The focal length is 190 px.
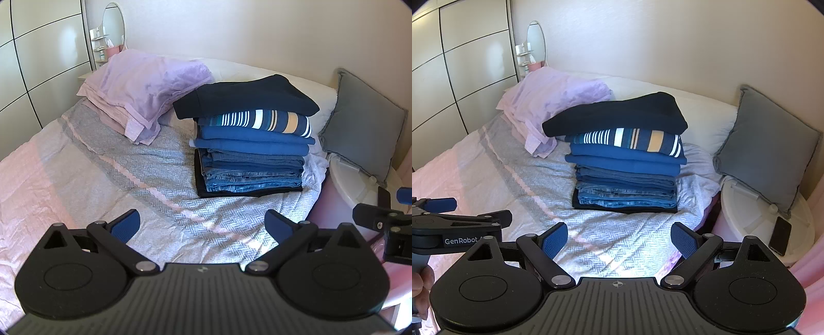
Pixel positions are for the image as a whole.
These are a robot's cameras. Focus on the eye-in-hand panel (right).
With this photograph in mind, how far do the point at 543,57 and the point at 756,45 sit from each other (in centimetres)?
173.2

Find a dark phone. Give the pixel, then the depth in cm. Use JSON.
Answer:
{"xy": [780, 240], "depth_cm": 48.0}

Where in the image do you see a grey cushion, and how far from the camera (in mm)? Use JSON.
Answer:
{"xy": [764, 144], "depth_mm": 594}

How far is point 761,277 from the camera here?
0.049 metres

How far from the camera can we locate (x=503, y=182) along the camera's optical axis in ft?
2.438

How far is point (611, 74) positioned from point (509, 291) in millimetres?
1297

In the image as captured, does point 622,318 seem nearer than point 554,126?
Yes

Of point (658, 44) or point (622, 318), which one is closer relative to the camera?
point (622, 318)

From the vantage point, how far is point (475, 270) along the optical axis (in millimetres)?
51

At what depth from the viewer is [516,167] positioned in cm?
79.1

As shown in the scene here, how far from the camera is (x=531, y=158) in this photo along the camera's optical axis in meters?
0.836

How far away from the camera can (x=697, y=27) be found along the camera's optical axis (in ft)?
2.054

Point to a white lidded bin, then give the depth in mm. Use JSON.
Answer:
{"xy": [754, 219], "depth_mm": 582}

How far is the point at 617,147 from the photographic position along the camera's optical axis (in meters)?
0.513

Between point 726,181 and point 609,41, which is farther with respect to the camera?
point 609,41

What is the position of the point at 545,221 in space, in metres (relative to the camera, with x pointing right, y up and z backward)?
(-0.249, -0.137, -0.598)

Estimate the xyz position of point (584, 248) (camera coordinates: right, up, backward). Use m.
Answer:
(-0.102, -0.195, -0.514)

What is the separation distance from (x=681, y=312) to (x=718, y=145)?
32.20 inches

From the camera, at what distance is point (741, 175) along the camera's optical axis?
0.684 meters

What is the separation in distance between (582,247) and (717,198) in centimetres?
57.0
